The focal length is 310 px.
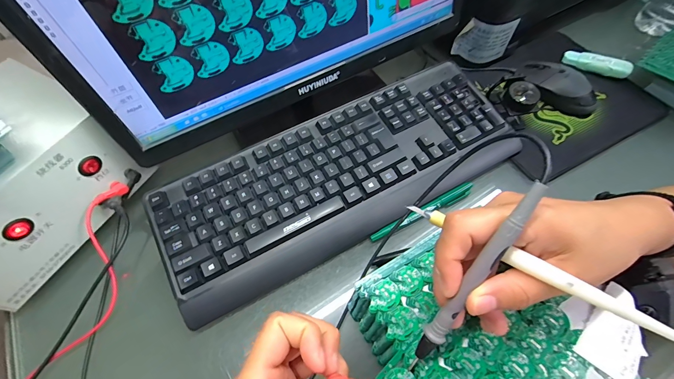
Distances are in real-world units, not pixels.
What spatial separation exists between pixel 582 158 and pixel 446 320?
36.1 cm

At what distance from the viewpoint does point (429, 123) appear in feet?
1.323

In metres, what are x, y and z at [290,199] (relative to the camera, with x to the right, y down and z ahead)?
(-0.052, 0.011, 0.349)

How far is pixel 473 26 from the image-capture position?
0.437 m

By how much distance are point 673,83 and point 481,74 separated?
22.9 cm

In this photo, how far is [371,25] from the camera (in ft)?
1.209

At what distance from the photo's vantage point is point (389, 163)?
0.370m

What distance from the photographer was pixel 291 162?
367mm

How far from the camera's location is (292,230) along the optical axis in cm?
33.4

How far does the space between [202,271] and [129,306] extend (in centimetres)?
9.2

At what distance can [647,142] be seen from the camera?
1.339ft

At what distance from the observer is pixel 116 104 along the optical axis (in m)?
0.289

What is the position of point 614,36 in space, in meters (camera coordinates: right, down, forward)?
(0.482, -0.266, 0.545)

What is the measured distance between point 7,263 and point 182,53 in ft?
0.837

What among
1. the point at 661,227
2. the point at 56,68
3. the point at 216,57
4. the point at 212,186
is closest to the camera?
the point at 661,227

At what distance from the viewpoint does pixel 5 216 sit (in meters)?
0.277

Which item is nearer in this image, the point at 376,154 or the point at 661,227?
the point at 661,227

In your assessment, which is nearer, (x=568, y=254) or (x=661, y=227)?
(x=568, y=254)

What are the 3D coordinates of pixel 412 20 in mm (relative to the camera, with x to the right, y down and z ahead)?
(95, -212, 394)

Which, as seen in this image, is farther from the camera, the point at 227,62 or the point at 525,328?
the point at 227,62

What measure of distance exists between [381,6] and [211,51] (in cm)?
19.6

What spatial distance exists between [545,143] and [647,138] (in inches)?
5.28

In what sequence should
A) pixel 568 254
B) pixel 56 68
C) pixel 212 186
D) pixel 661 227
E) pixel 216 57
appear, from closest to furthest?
pixel 568 254
pixel 661 227
pixel 56 68
pixel 216 57
pixel 212 186
